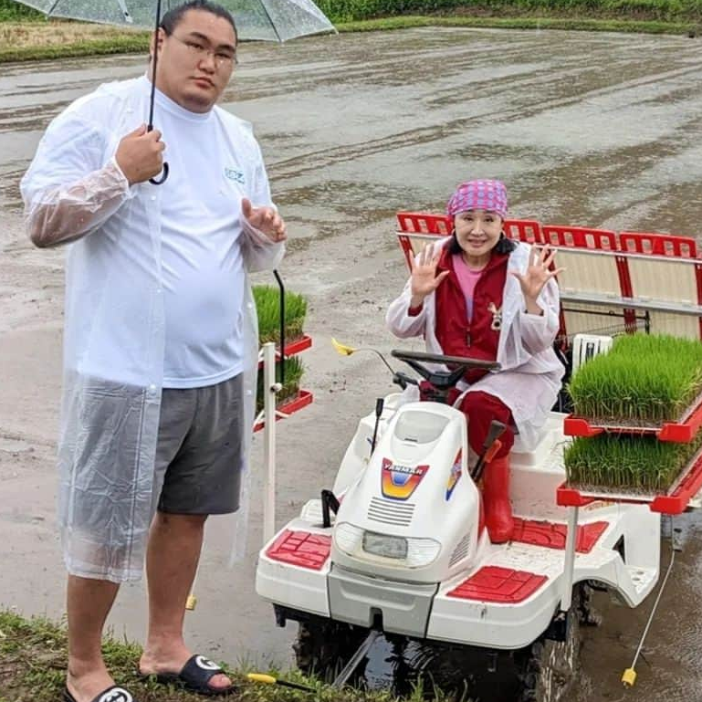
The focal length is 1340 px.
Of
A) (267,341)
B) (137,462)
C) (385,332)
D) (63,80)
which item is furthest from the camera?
(63,80)

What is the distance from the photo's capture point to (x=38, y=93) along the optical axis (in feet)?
70.6

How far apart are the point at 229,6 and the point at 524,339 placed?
5.08ft

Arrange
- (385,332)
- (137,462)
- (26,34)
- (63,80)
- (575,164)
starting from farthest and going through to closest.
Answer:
(26,34)
(63,80)
(575,164)
(385,332)
(137,462)

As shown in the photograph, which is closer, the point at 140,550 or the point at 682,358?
the point at 140,550

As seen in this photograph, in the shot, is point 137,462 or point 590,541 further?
point 590,541

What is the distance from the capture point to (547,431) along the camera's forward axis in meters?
5.34

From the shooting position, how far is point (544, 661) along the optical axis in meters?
4.23

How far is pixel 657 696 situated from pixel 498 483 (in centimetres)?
88

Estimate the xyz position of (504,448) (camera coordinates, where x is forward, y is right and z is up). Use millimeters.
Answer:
(4565, 521, -332)

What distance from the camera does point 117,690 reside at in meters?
3.68

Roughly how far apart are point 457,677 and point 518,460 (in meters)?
0.87

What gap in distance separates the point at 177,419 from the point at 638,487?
176 centimetres

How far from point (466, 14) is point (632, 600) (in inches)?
1641

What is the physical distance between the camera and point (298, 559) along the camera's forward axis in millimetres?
4268

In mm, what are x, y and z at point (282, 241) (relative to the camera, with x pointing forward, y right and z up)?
(3692, -189, 302)

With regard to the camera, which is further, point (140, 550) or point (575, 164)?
point (575, 164)

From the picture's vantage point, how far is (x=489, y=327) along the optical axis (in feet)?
15.3

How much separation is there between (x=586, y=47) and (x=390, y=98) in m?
12.5

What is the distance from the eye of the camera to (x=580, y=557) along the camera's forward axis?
14.5ft

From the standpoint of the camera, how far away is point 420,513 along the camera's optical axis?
4.02 m

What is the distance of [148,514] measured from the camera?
11.3ft

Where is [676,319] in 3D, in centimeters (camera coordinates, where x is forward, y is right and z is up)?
(598, 145, 14)
